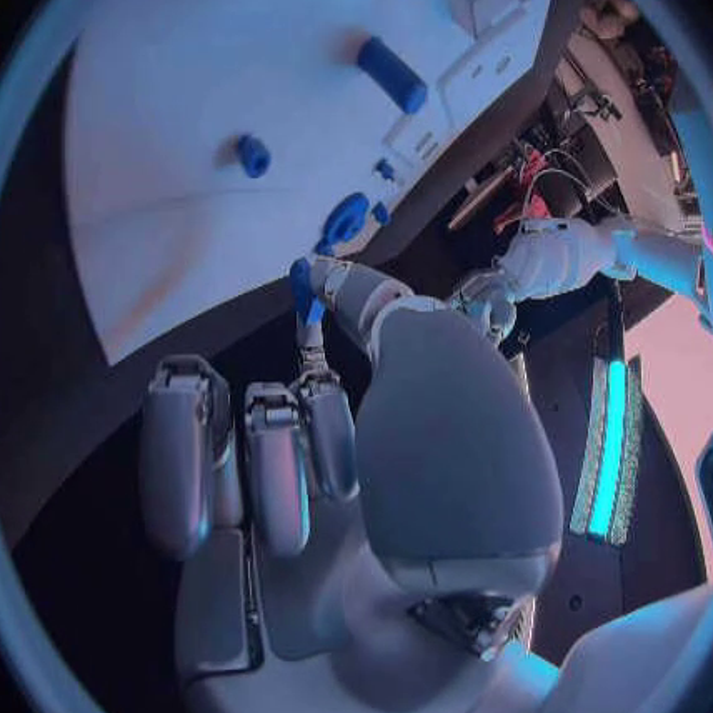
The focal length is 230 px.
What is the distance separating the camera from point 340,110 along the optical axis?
0.106 metres

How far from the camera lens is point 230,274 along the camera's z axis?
177 millimetres

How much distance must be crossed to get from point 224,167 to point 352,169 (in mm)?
127

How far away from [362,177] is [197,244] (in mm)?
164

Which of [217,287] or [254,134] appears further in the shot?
[217,287]

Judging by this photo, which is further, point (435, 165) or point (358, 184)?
point (435, 165)

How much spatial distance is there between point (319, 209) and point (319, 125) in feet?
0.307

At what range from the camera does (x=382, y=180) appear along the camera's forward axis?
0.238m

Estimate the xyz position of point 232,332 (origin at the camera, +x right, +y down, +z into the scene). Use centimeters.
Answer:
(-17.0, -2.7, 28.2)

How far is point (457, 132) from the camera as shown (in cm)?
22.9

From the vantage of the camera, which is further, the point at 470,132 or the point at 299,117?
the point at 470,132

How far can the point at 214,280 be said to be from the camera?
16.4 centimetres

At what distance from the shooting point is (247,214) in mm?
136

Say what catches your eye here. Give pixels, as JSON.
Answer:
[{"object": "small blue peg", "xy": [304, 287]}]

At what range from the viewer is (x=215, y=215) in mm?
114

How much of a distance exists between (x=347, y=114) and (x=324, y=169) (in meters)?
0.045

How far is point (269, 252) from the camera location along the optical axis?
0.199 meters

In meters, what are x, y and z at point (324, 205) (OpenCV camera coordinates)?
(-0.033, -0.119, 0.202)
